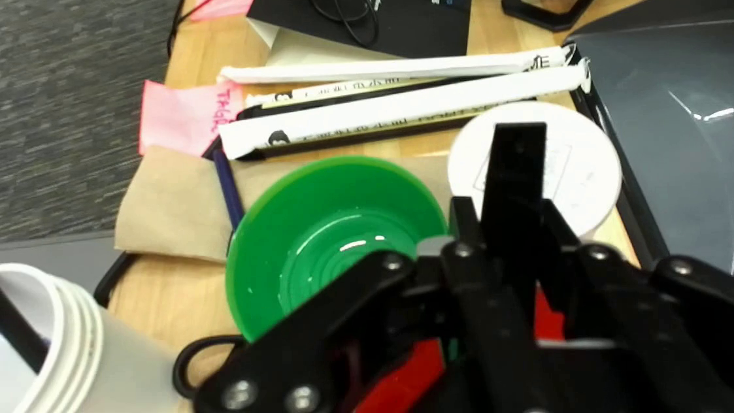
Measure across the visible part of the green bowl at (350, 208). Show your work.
Real size ≈ 11.7 cm
Edges: (225, 280), (419, 180)
Size in the image = √((419 − 225)² + (280 − 180)²) = 218 px
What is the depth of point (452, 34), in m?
0.393
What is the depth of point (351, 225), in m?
0.302
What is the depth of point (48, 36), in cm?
199.8
